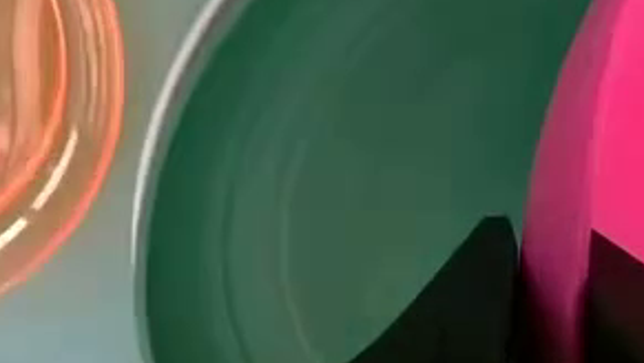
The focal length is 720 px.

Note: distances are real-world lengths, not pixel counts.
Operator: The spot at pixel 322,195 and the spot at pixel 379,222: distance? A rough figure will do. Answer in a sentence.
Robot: I get 2 cm.
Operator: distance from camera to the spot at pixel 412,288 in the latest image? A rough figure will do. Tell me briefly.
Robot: Close to 22 cm.
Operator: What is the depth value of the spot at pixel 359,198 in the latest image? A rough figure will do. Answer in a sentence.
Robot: It's 21 cm away.
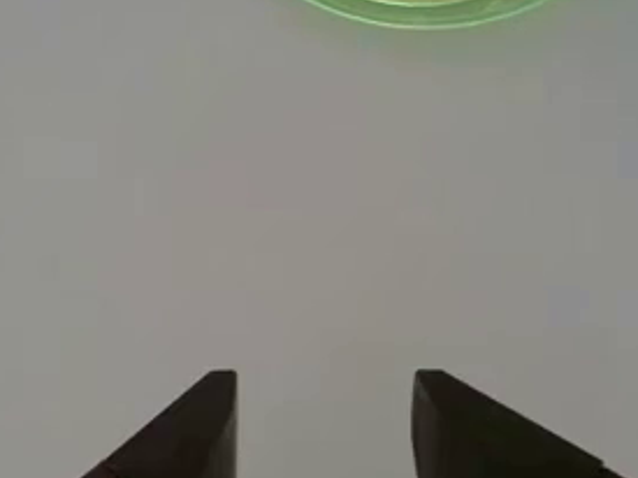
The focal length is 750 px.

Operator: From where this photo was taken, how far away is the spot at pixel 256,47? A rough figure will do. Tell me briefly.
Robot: Roughly 27 cm.
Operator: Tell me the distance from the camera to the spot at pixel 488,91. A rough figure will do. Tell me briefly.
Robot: Close to 26 cm.
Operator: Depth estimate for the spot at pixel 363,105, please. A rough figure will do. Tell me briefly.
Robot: 26 cm.
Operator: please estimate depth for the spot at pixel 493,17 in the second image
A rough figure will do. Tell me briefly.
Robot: Somewhere near 27 cm.
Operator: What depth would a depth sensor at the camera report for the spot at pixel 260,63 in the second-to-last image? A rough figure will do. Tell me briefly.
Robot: Somewhere near 20 cm.
